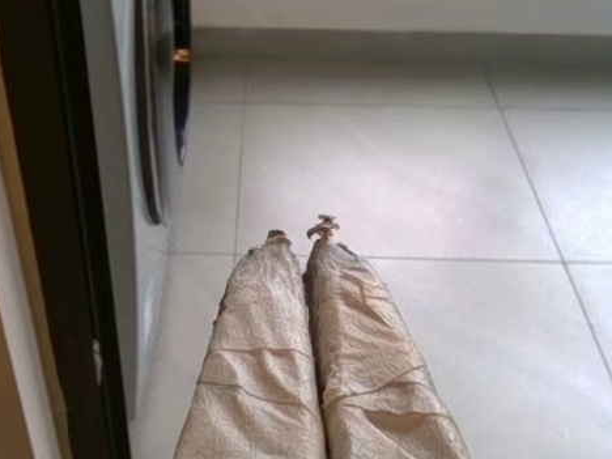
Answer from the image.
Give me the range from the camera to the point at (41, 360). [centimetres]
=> 59.0 centimetres
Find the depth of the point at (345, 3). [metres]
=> 2.003 metres
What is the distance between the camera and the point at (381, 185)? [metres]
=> 1.691 metres
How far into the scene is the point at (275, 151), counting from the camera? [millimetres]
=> 1759 millimetres
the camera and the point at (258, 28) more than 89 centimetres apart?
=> Yes
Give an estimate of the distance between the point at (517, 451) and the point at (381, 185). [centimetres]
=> 63.0 centimetres
